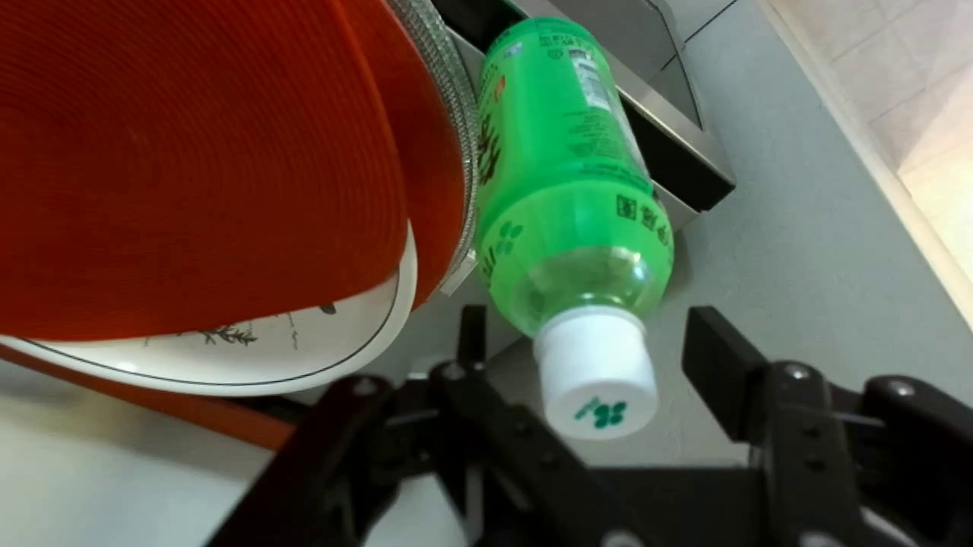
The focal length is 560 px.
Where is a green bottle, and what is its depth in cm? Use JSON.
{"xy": [572, 241], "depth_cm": 16.3}
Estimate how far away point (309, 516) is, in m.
0.082
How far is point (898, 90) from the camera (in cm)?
139.0
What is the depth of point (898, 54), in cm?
132.1
